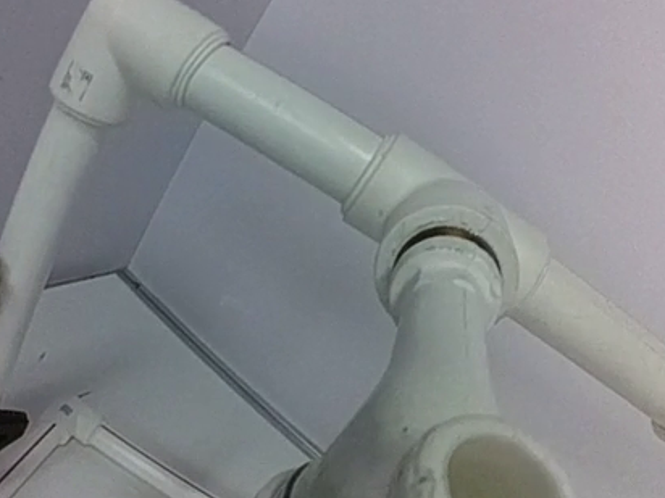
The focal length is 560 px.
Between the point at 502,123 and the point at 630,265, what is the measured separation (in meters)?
0.199

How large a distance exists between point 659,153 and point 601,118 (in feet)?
0.233

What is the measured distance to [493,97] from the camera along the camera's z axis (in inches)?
21.92

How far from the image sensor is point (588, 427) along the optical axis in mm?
550

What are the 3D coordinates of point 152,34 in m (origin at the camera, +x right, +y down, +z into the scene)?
(-0.056, -0.067, 0.159)

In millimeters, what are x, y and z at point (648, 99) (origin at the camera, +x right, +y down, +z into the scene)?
(324, -153, 494)

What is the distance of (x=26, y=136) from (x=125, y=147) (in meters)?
0.148

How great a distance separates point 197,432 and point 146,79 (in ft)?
1.588

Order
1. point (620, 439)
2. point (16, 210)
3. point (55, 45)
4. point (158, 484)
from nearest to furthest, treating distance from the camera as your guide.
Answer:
point (16, 210) → point (55, 45) → point (158, 484) → point (620, 439)

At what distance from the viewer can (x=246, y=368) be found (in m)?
0.710

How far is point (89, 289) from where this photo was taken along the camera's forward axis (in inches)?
25.91

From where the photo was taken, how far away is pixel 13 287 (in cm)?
19.7

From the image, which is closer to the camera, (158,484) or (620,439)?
(158,484)

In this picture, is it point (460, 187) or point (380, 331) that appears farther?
point (380, 331)

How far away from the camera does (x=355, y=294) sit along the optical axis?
25.21 inches

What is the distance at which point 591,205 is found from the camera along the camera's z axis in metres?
0.530

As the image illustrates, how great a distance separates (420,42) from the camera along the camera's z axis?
0.578 m

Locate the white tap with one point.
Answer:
(447, 400)
